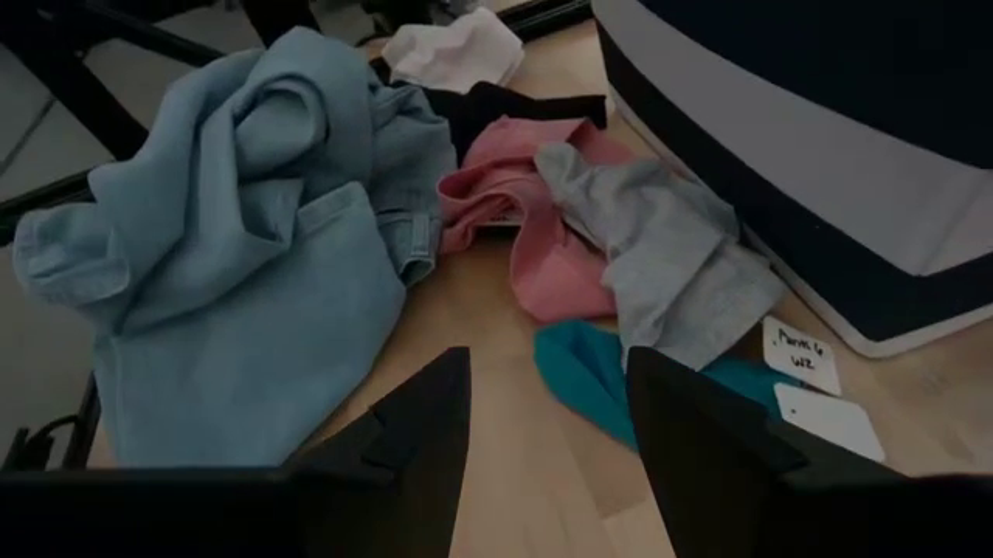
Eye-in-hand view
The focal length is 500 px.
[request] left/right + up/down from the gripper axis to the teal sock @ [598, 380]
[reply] To line the gripper up with the teal sock @ [598, 380] in its own frame, it should move 5.0 cm right and 11.2 cm down.
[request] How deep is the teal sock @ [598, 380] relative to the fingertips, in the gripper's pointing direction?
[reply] 17.5 cm or so.
